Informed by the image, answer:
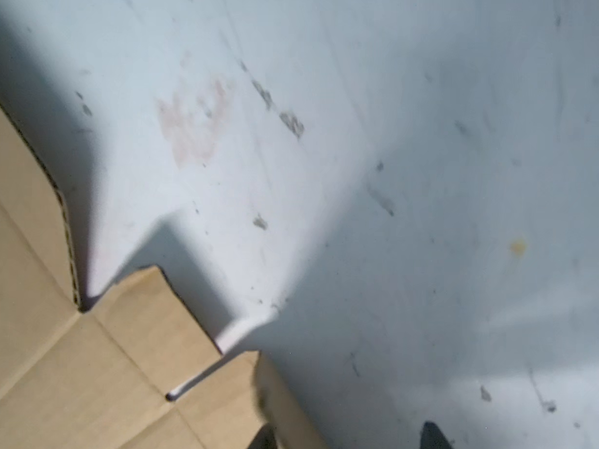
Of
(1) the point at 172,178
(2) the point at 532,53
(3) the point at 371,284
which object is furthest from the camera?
(1) the point at 172,178

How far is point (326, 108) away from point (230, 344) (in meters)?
0.09

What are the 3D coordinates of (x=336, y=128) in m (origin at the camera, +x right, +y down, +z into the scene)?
(0.012, -0.027, 0.101)

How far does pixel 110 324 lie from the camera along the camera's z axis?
0.460 feet

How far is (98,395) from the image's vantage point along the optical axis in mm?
146

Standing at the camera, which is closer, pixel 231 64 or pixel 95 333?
pixel 231 64

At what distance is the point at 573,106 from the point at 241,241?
0.10m

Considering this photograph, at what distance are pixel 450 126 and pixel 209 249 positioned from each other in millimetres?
89

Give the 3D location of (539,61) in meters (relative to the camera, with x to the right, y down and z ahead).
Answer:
(0.061, -0.039, 0.079)

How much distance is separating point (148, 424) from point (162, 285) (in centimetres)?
5.6

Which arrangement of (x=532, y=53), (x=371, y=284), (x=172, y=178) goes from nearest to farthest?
1. (x=532, y=53)
2. (x=371, y=284)
3. (x=172, y=178)

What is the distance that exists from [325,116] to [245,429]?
0.359ft

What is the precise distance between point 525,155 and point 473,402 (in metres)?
0.07

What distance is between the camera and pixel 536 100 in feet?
0.26

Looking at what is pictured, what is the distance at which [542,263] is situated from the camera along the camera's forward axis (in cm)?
8.4

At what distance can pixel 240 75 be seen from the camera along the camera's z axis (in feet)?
0.37

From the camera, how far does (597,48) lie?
0.243ft

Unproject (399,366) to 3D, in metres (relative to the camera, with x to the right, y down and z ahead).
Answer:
(0.034, 0.045, 0.104)

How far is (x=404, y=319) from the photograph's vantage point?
101mm

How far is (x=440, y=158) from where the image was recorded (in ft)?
0.30

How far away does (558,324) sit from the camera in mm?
84

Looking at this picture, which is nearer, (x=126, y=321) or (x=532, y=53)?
(x=532, y=53)

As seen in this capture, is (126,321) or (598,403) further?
(126,321)
